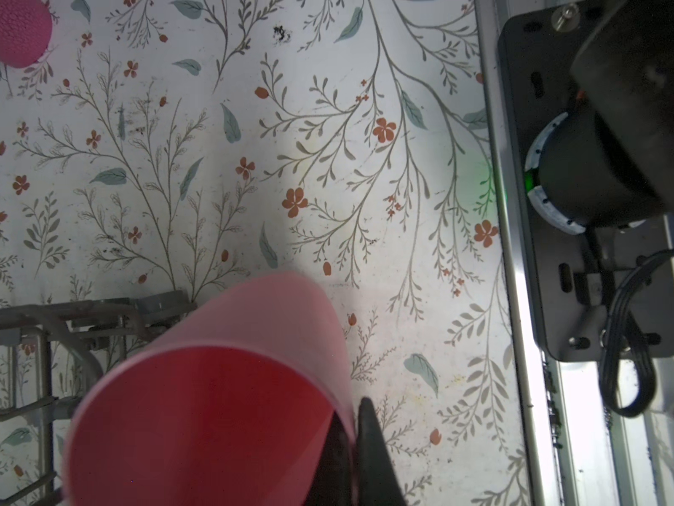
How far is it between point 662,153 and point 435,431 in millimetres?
168

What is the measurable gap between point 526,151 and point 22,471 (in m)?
0.434

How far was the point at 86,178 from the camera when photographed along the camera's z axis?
0.246 m

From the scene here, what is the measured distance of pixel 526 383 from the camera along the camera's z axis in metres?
0.166

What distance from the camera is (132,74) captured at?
9.54 inches

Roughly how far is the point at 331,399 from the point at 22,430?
0.320m

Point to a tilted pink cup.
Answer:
[219,394]

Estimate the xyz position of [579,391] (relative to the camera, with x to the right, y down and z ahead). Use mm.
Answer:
(144, 77, 160)

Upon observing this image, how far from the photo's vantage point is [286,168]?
0.681 ft

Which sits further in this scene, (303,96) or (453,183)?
(303,96)

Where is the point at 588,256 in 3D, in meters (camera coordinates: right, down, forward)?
(0.145, 0.002, 0.155)

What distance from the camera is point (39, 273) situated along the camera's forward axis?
250mm

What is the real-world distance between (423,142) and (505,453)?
0.189m

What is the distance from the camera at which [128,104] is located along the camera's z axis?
0.241m

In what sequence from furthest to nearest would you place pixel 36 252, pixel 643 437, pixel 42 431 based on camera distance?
pixel 36 252 → pixel 42 431 → pixel 643 437

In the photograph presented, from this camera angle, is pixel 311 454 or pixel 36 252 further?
pixel 36 252

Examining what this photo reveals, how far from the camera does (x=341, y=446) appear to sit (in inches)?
2.83

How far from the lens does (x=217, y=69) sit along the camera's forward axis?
225 mm
